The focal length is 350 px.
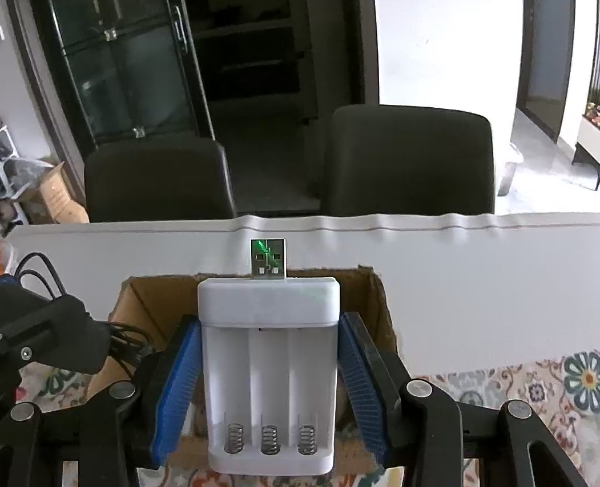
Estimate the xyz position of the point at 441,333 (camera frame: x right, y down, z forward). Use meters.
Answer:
(0.179, 0.113, 0.410)

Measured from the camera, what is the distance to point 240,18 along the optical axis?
2.531 meters

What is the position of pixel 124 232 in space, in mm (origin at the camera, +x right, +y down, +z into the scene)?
(-342, -20, 626)

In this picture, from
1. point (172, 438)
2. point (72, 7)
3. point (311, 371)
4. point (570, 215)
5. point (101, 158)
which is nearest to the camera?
point (172, 438)

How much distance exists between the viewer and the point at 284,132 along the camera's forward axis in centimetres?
249.1

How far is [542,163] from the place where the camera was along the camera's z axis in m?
2.073

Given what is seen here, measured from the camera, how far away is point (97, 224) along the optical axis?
65.2 centimetres

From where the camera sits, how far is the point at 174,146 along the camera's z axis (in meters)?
0.636

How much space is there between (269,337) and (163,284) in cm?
23.0

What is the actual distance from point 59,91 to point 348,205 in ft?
5.114

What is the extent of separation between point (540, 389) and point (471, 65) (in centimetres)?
122.2

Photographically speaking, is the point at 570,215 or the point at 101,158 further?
the point at 101,158

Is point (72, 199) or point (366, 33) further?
point (72, 199)

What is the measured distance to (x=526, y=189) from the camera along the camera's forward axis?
185.4cm

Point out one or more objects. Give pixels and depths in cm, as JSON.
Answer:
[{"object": "table", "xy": [491, 272], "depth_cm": 47.3}, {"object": "white USB battery charger", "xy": [269, 376], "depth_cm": 11.2}]

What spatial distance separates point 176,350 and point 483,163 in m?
0.745

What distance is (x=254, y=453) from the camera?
0.108 m

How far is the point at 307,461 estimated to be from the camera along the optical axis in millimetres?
107
